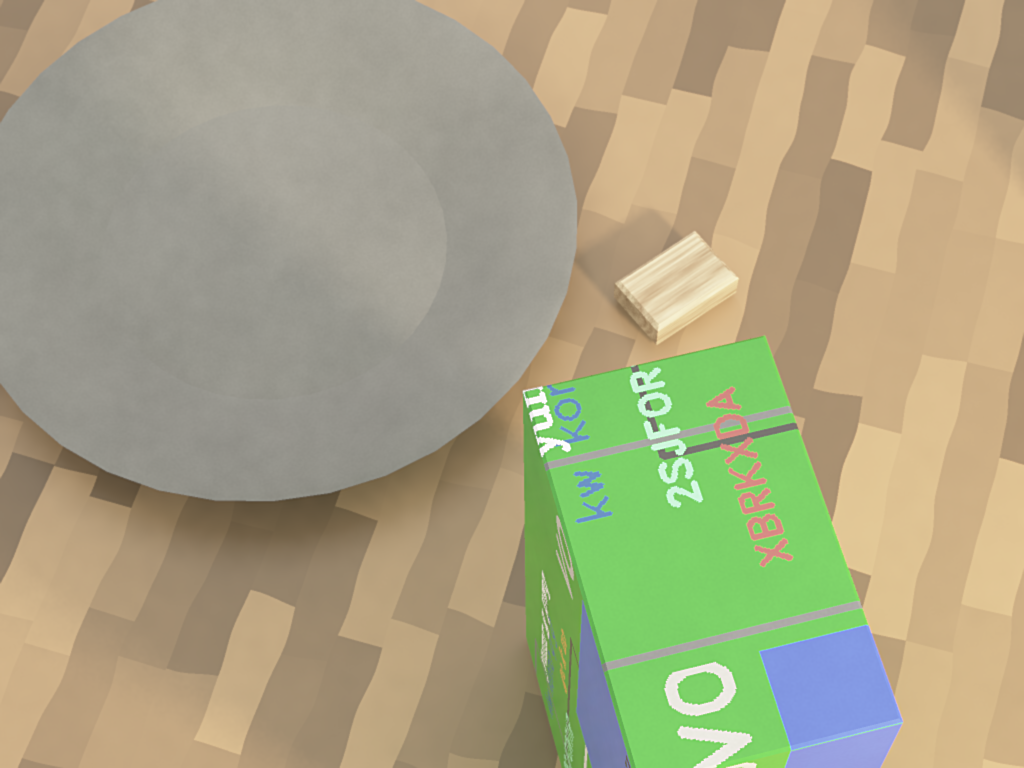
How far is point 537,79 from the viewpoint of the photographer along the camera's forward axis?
0.72 m

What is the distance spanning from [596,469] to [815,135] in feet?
0.91

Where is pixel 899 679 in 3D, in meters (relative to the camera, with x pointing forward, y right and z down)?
(0.616, 0.117, 0.090)

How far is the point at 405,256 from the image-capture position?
0.68 m

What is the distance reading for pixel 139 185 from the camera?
2.287 ft

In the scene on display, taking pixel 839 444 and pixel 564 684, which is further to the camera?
pixel 839 444

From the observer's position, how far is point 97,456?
63.1cm

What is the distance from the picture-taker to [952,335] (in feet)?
2.20

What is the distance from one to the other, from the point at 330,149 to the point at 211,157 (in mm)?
41

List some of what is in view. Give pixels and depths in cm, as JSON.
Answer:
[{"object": "plate", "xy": [276, 242], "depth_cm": 68.6}]

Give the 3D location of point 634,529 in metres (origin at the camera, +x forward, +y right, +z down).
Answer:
(0.460, 0.028, 0.033)

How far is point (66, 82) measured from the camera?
0.70 meters

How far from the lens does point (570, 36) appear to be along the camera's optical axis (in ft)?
2.39

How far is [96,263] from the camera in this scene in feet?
2.24

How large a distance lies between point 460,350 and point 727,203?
0.11 metres

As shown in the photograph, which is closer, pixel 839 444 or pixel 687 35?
pixel 839 444

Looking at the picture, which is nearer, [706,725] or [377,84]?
[706,725]

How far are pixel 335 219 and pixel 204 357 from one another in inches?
2.64
